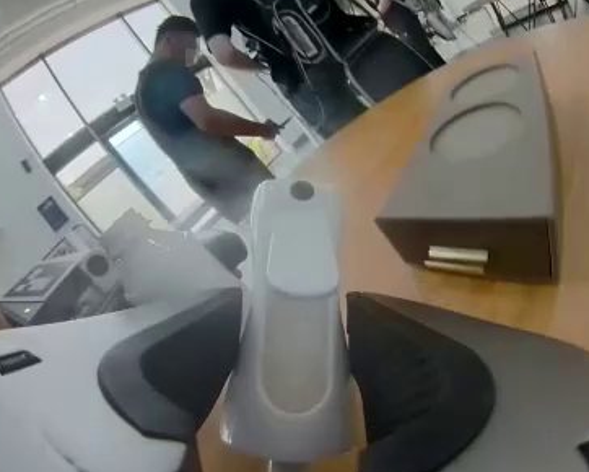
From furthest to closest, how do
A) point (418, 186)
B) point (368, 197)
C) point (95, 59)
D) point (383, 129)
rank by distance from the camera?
point (95, 59), point (383, 129), point (368, 197), point (418, 186)

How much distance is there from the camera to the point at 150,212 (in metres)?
4.02

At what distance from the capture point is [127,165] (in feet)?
12.13

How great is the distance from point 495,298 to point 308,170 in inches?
22.36

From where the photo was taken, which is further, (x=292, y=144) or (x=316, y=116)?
(x=292, y=144)

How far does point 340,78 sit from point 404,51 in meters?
0.27

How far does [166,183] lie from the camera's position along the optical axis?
4.13 m

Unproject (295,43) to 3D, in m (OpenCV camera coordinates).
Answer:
(0.001, -0.600, 0.616)

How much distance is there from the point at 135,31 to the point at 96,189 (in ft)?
10.55

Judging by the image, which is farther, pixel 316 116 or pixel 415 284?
pixel 316 116

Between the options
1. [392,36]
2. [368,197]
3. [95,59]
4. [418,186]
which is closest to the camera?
[418,186]

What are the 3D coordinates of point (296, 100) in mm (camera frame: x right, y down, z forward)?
(9, -509, 829)

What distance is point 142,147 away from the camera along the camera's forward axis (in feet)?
12.44

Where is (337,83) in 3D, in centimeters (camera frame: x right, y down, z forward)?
(14.4, -48.9, 68.8)

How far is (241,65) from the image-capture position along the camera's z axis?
724 mm

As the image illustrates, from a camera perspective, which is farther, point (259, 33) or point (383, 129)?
point (259, 33)

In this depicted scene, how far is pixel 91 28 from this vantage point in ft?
9.00

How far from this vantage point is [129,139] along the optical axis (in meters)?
3.64

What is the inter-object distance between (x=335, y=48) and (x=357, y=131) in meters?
0.33

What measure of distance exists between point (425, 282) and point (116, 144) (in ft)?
16.03

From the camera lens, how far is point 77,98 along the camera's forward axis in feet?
9.78

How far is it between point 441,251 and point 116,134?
4.94m

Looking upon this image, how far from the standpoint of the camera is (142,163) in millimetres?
3837
